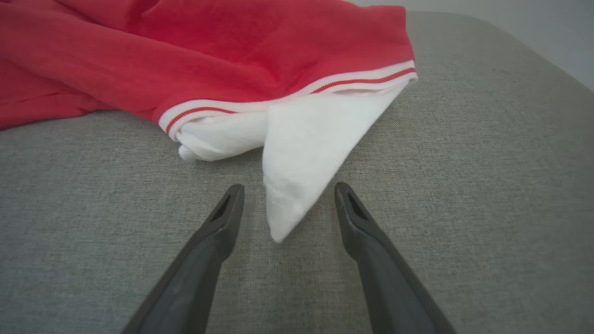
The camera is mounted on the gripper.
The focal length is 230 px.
**Question:** Depth of point (233,289) from the viewer? I need it in cm. Leave out the unit.
**Answer:** 9.8

**Question:** How far does the camera sit from point (401,55)? I need it in cm. Leave out the unit.
**Answer:** 12.8

**Question:** Hey, which is nearer the camera, point (72,300) or point (117,84)?
**Answer:** point (72,300)

**Question:** How far is point (149,317) from me, looking through this camera? I need it in cm. Leave out the unit.
**Answer:** 5.6

**Question:** Is point (252,319) nearer to the point the photo was taken from than point (546,210)? True or false?
**Answer:** True

